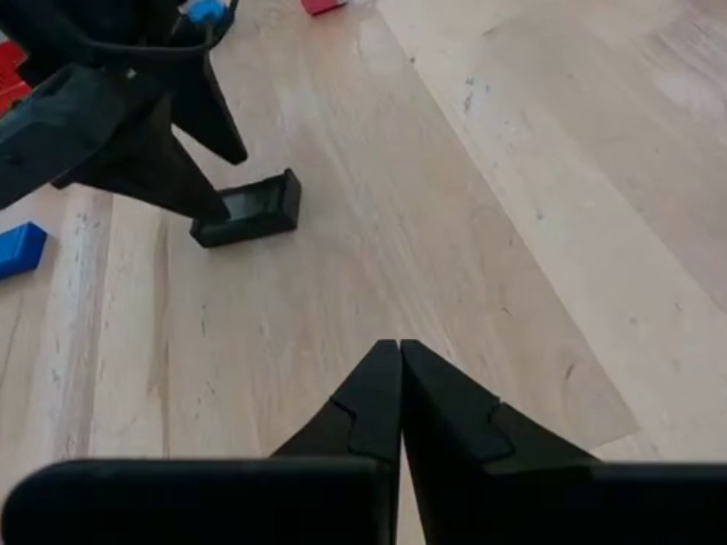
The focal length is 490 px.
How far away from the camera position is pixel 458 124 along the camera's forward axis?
27.9 centimetres

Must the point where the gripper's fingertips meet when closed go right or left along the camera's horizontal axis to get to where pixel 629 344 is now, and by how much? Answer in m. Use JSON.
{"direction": "right", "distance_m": 0.092}

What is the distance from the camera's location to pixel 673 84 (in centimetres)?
24.5

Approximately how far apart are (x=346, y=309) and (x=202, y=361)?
8.0 centimetres

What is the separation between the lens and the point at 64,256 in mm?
342

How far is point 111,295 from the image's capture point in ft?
0.98

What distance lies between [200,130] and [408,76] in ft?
0.45

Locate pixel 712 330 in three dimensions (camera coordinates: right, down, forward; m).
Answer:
(0.125, 0.021, 0.179)

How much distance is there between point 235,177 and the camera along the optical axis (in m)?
0.32

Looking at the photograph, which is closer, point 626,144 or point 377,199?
point 626,144

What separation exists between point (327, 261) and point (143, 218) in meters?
0.16

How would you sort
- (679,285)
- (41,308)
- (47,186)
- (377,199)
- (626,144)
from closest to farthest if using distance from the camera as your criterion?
(679,285) → (626,144) → (377,199) → (41,308) → (47,186)

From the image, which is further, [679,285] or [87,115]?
[679,285]

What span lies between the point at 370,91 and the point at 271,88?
0.287 feet

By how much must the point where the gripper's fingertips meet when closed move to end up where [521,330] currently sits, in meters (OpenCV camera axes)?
(0.057, 0.004, 0.093)

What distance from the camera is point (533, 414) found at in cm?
18.3

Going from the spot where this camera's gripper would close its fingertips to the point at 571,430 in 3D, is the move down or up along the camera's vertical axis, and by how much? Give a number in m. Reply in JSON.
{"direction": "down", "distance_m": 0.037}

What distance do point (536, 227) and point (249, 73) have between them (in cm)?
27.6

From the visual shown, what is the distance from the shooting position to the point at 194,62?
0.26 meters

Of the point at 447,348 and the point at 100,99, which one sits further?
the point at 447,348

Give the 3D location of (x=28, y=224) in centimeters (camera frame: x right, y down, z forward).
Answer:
(-24.7, -3.5, 35.0)

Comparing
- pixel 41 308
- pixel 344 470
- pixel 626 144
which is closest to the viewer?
pixel 344 470

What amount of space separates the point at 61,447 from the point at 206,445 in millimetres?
92

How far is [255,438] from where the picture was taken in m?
0.21

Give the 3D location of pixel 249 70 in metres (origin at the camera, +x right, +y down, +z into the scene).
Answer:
(-0.093, -0.164, 0.394)

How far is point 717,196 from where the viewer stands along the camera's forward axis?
0.21 m

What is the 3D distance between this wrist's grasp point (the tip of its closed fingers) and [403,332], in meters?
0.11
